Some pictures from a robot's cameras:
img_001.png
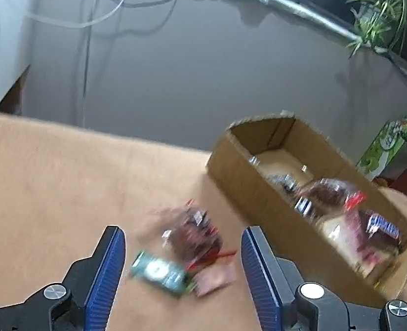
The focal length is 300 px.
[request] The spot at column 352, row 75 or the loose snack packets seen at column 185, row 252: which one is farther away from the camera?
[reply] The spot at column 352, row 75.
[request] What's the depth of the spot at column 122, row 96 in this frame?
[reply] 74.5 centimeters.
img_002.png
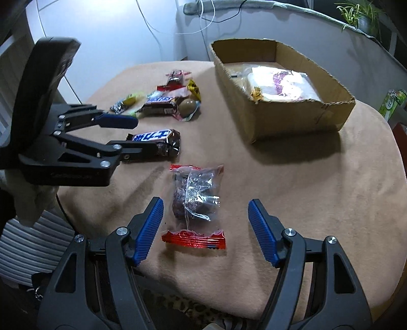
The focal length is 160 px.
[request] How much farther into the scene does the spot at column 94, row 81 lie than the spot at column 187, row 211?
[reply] 24.1 centimeters.
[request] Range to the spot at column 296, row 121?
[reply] 14.6 centimeters.
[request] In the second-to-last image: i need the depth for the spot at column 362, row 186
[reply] 37.8 centimeters.
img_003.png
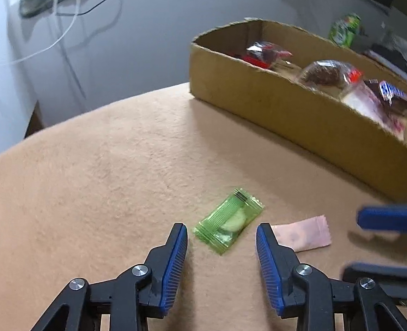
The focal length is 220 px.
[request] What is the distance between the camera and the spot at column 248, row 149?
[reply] 17.9 centimeters.
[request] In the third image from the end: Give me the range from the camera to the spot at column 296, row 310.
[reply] 7.6 centimeters.
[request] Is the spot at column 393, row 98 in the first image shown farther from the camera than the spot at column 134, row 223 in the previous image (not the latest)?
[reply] Yep.
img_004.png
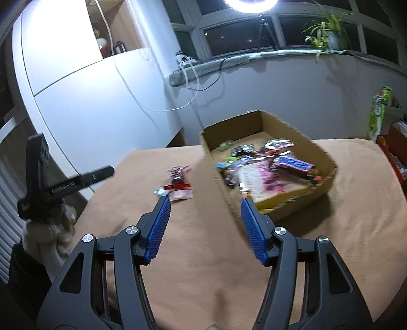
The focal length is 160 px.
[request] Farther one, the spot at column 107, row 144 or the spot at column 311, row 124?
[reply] The spot at column 311, row 124.
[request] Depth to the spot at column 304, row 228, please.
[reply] 17.7 centimeters.
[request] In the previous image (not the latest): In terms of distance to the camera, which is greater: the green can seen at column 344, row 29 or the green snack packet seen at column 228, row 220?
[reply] The green can.
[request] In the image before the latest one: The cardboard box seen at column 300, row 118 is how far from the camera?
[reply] 15.5 centimeters.
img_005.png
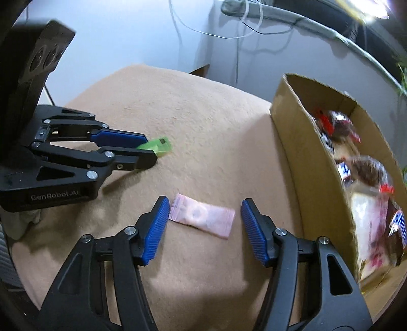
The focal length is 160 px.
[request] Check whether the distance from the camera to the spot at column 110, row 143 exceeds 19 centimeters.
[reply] Nope.
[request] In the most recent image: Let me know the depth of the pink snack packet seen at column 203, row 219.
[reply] 11.5 centimeters.
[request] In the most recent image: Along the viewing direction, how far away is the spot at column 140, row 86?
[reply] 23.1 centimeters.
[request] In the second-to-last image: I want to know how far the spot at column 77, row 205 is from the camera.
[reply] 36.8 centimeters.
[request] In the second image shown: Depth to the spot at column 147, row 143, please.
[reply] 15.1 centimeters.
